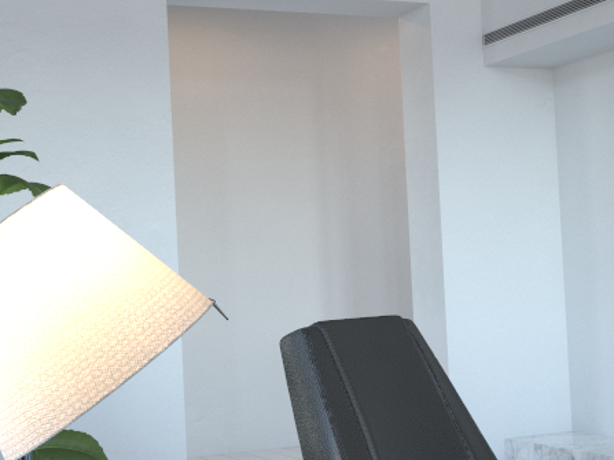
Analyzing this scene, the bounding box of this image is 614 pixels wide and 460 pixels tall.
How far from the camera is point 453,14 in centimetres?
566

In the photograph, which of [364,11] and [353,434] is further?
[364,11]

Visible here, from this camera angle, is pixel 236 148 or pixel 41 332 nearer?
pixel 41 332

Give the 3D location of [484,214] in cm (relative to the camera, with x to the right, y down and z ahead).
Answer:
(82, -7, 565)

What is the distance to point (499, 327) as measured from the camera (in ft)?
18.5

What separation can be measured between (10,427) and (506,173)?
4516mm

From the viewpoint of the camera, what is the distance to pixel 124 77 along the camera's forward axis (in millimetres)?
4984

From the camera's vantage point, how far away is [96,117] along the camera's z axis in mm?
4923

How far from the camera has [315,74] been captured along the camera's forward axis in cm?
712

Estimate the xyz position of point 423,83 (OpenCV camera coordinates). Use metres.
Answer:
(0.54, -0.68, 5.67)

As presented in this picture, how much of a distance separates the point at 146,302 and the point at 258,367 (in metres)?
5.47

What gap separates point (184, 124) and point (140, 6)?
177 cm

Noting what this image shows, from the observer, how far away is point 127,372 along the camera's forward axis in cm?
138

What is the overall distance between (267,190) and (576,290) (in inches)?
78.6

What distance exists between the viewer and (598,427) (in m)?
5.60

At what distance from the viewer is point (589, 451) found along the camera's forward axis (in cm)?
507

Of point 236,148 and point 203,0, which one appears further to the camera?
point 236,148

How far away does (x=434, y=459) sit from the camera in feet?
7.62

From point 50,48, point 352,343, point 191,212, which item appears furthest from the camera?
point 191,212

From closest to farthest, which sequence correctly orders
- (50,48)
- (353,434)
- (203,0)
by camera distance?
(353,434) < (50,48) < (203,0)

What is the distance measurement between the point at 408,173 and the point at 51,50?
72.3 inches

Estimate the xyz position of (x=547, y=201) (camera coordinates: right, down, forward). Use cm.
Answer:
(115, -14, 580)

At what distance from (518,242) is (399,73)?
1.96 meters
